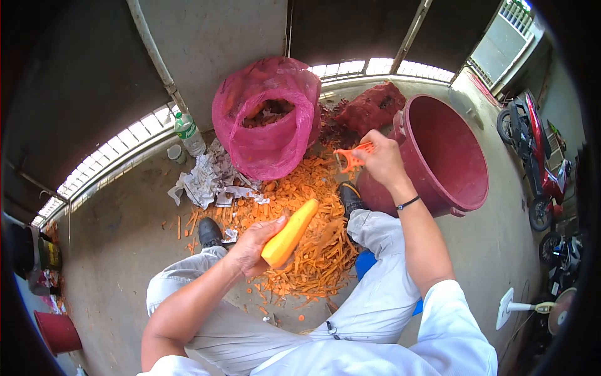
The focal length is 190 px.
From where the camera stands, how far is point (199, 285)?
0.27 m

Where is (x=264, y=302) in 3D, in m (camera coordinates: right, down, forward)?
(-0.151, 0.500, 0.752)

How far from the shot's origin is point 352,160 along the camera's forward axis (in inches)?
16.94

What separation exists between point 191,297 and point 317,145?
0.92 m

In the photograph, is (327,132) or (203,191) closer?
(203,191)

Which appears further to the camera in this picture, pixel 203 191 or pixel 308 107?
pixel 203 191

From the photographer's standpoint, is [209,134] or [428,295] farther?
[209,134]

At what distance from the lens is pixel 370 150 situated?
0.39 metres

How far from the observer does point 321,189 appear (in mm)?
890

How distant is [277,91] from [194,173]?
1.820 feet

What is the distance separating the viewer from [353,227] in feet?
2.35

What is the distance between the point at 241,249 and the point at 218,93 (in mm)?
594

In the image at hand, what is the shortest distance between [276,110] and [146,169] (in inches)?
32.99

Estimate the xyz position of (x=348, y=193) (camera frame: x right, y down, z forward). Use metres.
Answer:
(0.229, 0.013, 0.852)

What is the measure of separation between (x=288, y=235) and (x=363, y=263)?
1.817ft

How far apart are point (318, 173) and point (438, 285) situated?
770 millimetres

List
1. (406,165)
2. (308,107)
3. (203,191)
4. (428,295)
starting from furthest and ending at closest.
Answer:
1. (203,191)
2. (308,107)
3. (406,165)
4. (428,295)

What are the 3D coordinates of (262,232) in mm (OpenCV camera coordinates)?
(-57, 67, 305)

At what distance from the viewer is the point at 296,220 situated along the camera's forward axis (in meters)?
0.32

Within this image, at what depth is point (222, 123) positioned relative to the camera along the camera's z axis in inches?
24.77

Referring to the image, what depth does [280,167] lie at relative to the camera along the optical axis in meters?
0.76

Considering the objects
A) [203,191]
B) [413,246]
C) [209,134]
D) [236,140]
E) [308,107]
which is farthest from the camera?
[209,134]

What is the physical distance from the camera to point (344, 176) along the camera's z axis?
3.178 ft
